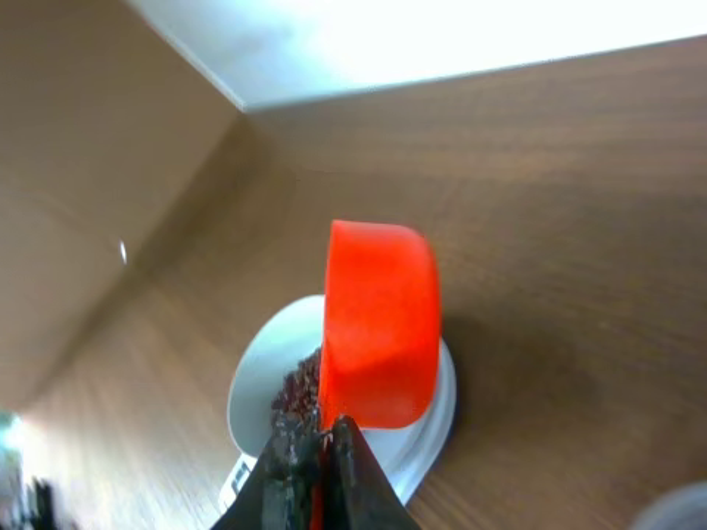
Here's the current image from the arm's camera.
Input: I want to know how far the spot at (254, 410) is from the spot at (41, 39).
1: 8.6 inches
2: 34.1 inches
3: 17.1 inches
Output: 2
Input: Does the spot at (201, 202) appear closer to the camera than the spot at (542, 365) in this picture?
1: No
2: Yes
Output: 1
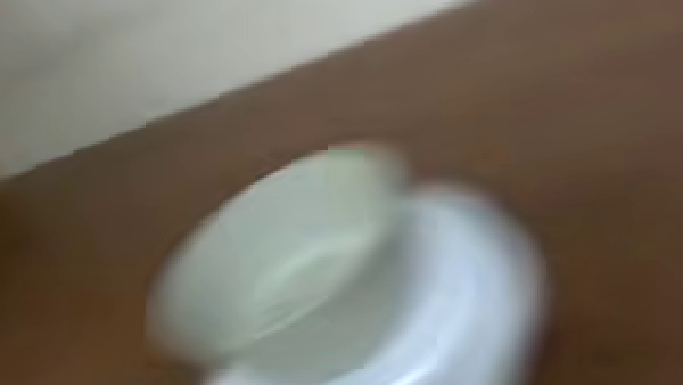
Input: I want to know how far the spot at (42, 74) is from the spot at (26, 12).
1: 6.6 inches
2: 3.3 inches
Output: 2
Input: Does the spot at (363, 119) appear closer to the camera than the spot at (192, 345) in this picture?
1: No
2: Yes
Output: 1
